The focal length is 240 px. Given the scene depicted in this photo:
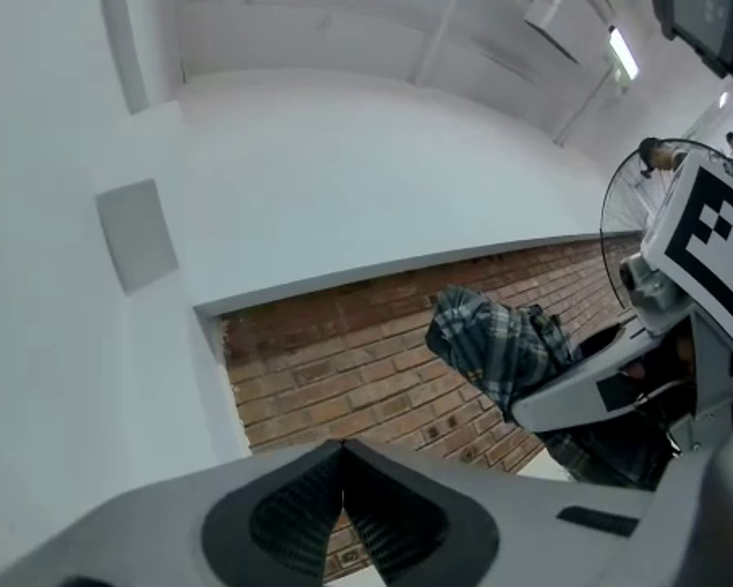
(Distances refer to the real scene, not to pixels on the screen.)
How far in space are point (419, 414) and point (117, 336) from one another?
31.82 inches

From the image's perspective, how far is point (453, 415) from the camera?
0.715 metres

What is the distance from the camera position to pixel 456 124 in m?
1.525

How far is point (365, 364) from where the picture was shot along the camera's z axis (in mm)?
715

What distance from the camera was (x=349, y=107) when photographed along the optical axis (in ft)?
3.894

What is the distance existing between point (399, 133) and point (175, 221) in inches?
44.10

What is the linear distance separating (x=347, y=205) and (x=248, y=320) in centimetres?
48.4

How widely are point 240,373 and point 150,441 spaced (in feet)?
1.002

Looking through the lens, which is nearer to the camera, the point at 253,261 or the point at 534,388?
the point at 534,388

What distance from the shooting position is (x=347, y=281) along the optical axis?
2.431ft

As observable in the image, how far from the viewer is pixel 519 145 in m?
1.828

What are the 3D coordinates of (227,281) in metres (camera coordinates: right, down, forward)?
(-0.343, -0.037, 0.553)

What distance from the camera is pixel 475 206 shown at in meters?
1.033

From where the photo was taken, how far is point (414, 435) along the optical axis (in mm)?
653

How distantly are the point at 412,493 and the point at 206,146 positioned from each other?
1132 mm

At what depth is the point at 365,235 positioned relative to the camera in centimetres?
75.0

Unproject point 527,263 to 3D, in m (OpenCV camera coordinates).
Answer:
(0.867, -0.176, 1.218)

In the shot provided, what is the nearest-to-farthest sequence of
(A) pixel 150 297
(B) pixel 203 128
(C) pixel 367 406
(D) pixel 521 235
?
(A) pixel 150 297, (C) pixel 367 406, (B) pixel 203 128, (D) pixel 521 235

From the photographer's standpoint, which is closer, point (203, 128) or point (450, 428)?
point (450, 428)

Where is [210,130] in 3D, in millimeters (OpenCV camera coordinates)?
(-630, -708, 821)

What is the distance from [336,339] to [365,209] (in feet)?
1.428

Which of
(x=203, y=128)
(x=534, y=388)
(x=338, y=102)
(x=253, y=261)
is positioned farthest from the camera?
(x=338, y=102)

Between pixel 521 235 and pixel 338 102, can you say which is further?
pixel 338 102
